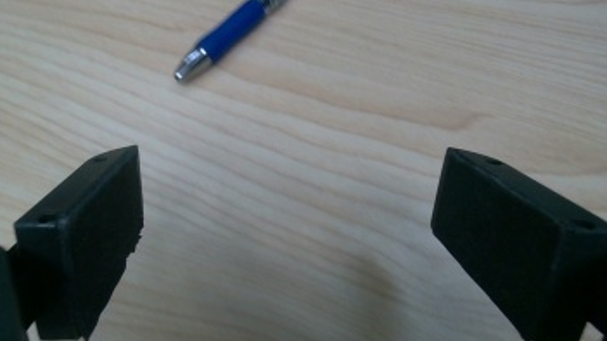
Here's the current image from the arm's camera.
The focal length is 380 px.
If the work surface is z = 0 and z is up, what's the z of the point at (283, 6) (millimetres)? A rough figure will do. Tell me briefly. Relative to the work surface, the height of the point at (283, 6) is 0 mm.
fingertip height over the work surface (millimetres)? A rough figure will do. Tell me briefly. The fingertips are 21 mm off the work surface.
